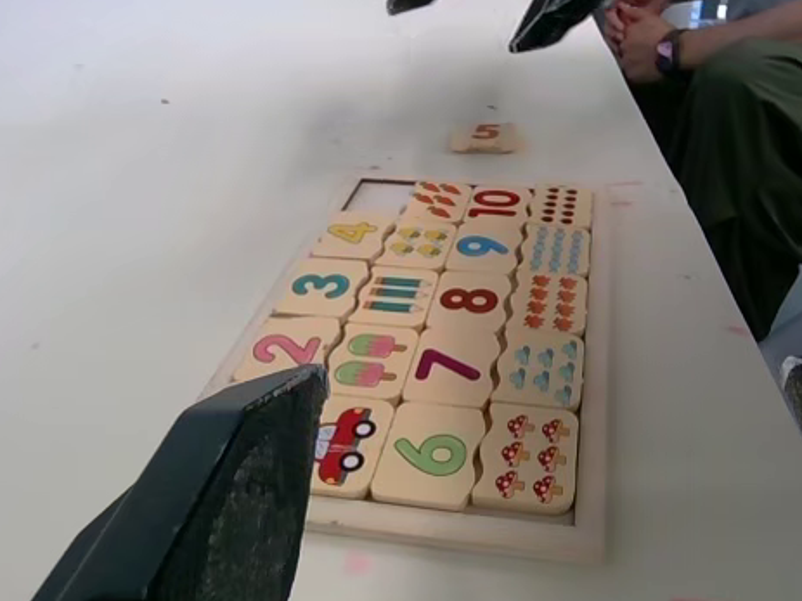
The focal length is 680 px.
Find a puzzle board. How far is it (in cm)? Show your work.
Location: (456, 323)
Endpoints: (223, 363), (606, 374)
Size in the image = √((606 − 223)² + (374 − 363)²) = 383 px
Real size ≈ 13.0 cm
Distance = focal length × real size ÷ size in the image = 680 × 13.0 ÷ 383 = 23.1 cm
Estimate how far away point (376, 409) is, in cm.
21.4
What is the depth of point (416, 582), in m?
0.174
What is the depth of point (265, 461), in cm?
7.8
